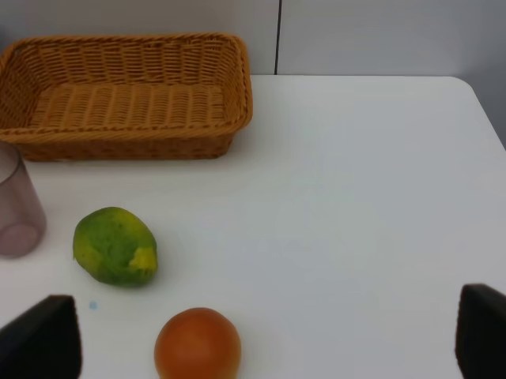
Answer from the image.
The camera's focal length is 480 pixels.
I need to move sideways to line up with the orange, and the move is 42 mm left.
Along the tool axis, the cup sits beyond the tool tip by 286 mm.
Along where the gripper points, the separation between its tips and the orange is 172 mm.
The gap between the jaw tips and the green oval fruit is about 296 mm.
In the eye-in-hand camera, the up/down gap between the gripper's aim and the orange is 156 mm down.
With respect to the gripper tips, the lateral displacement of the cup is 206 mm left.
